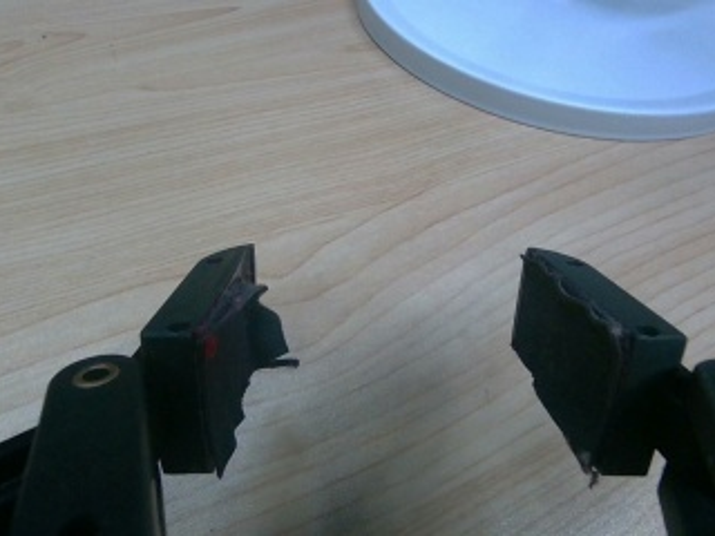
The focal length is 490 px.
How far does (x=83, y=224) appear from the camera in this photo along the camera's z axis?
0.505ft

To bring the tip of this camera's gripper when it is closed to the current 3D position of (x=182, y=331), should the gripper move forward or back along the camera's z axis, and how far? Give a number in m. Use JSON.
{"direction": "back", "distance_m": 0.044}

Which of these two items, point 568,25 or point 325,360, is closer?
point 325,360

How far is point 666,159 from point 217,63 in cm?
18.8

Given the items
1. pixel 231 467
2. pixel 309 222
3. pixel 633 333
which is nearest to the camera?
pixel 633 333

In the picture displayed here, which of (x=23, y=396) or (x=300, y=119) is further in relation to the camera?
(x=300, y=119)

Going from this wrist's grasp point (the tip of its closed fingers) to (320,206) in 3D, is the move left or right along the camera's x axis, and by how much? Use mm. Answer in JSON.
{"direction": "left", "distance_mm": 19}

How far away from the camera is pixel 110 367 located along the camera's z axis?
0.222 feet

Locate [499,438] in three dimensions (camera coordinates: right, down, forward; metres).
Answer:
(0.036, 0.043, 0.123)

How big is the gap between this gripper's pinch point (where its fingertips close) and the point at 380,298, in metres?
0.034

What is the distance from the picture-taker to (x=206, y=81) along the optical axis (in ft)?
0.660

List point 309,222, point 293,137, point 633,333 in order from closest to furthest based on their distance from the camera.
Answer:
point 633,333 < point 309,222 < point 293,137

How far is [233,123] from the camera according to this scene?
0.187m

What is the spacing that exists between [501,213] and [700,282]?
6.5 centimetres

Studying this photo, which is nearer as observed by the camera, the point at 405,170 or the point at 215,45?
the point at 405,170

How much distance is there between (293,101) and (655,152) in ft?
0.474

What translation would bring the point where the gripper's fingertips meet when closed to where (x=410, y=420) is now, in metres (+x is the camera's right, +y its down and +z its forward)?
(0.007, 0.037, 0.012)

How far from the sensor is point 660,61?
0.214 meters

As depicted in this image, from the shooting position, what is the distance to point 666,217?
172 millimetres

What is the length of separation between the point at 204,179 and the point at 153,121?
0.039 m

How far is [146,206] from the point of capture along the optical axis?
0.524ft

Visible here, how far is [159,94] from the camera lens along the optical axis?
194mm

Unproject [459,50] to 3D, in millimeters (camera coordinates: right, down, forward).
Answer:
(43, -92, 205)

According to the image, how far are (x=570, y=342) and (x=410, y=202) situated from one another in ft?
0.304

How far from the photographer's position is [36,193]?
160 millimetres

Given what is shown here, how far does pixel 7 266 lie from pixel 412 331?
0.122 metres

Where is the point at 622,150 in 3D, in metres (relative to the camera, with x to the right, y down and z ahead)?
(0.103, -0.046, 0.191)
